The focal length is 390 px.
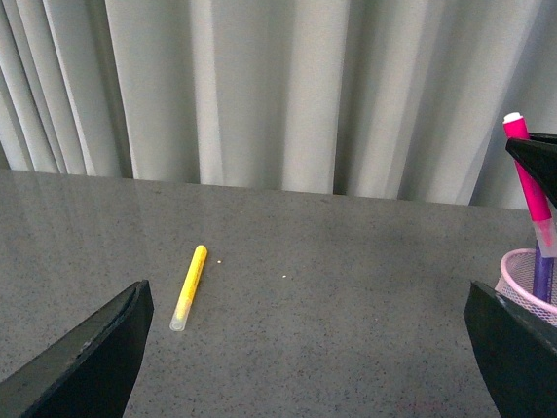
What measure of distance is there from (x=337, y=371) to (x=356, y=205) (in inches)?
13.27

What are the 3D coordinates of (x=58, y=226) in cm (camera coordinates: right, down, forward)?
(-31.9, 2.5, 55.4)

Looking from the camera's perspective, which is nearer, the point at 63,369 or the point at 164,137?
the point at 63,369

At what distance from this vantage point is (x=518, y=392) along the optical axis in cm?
8.2

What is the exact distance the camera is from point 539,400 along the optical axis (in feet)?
0.251

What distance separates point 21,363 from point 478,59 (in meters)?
0.672

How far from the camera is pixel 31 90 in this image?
605 millimetres

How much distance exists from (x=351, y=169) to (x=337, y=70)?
0.179 metres

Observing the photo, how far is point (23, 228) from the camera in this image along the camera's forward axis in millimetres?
547

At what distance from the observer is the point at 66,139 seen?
64.4 cm

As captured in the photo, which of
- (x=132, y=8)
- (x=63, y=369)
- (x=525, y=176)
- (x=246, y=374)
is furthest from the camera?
(x=132, y=8)

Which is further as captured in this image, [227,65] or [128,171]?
[128,171]

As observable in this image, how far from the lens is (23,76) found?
0.591 meters

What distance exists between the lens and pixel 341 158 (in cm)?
68.0

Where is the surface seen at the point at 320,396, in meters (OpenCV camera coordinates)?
(0.038, 0.168, 0.345)

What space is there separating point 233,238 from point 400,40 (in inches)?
14.14

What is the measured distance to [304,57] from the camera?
567 millimetres

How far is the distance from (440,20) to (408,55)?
2.69 inches

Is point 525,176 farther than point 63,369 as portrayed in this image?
Yes

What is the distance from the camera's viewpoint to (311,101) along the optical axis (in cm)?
59.9

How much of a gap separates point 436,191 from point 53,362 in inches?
27.49

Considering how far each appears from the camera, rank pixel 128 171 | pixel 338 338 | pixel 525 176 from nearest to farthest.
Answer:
1. pixel 525 176
2. pixel 338 338
3. pixel 128 171

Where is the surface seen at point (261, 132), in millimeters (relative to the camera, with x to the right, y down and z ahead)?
(-29, -128, 652)
